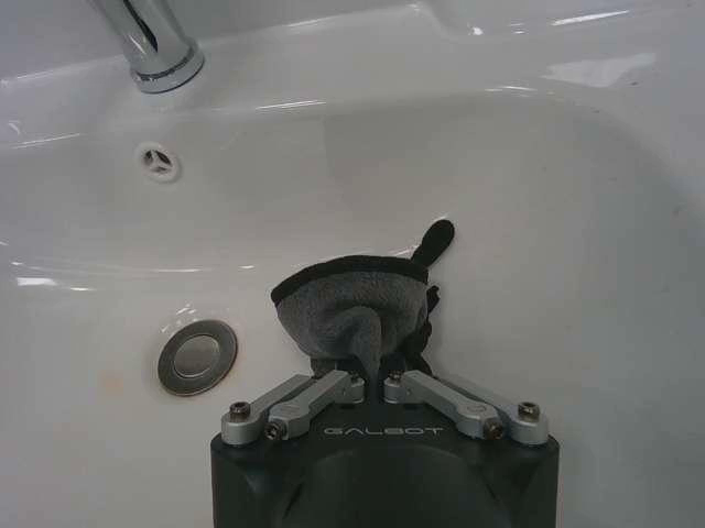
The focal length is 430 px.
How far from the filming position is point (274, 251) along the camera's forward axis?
0.312 m

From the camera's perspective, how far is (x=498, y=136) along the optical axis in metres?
0.220

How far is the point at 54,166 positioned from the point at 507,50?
303 millimetres

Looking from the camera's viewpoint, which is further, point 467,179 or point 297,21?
point 297,21

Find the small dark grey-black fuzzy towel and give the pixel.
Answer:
(358, 315)

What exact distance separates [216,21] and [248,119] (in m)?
0.102

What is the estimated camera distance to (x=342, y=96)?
24.2cm

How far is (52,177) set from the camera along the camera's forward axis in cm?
30.3

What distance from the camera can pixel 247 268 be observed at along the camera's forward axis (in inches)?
12.68

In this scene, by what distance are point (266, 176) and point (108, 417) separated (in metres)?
0.196

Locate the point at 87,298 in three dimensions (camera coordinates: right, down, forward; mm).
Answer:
(-210, 26, 347)

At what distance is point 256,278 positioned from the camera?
32.0cm

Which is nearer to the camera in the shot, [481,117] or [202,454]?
[481,117]

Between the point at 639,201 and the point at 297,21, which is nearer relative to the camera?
the point at 639,201

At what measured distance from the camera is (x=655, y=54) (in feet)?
0.650

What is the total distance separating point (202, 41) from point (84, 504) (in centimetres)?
31.9

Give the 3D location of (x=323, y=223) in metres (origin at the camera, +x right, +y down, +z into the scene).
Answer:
(-0.016, -0.030, 0.293)

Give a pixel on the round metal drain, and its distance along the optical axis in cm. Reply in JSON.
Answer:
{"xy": [195, 356], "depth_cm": 30.6}

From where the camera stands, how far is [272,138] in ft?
0.854
